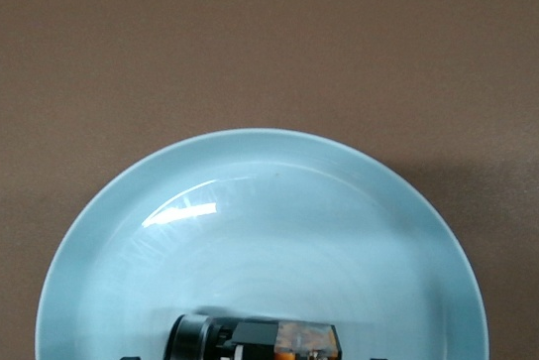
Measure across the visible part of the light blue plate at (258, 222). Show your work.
Actual size ~ 17.7 cm
Edge pixels: (41, 298), (480, 298)
Size in the image = 480 - 41 = 439 px
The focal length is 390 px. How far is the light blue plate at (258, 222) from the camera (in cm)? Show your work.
Distance = focal length * actual size / size in the image = 390 * 17.7 / 439 = 15.7 cm
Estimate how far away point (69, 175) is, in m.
0.172
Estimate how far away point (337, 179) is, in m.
0.157
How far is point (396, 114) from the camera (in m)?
0.164
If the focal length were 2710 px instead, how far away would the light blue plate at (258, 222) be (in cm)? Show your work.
Distance = focal length * actual size / size in the image = 2710 * 17.7 / 439 = 109.3 cm
